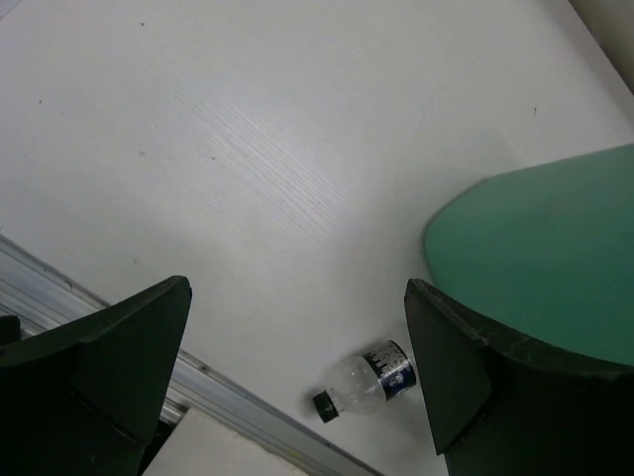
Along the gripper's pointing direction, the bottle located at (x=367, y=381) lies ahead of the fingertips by 67 mm.
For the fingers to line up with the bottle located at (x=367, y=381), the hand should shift 67 mm to the right.
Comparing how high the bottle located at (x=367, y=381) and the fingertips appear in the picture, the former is lower.
